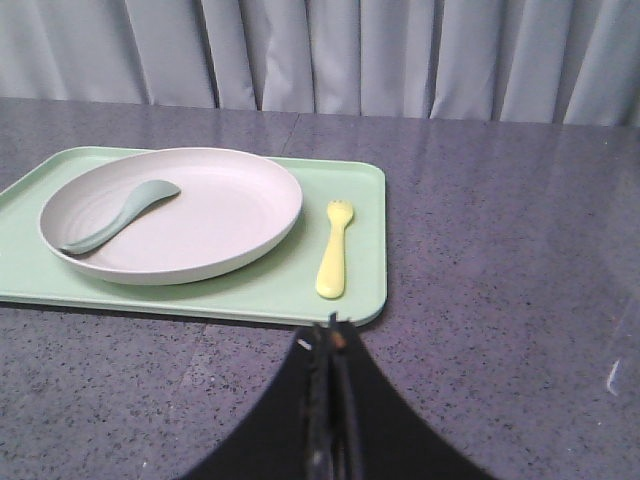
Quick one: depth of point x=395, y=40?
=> Approximately 69.5 cm.
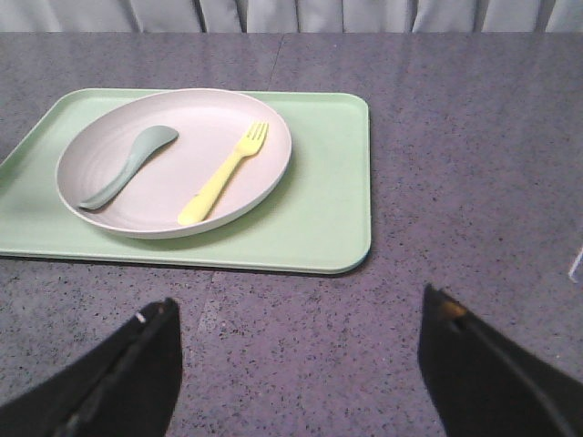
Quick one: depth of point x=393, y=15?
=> Approximately 68.3 cm.
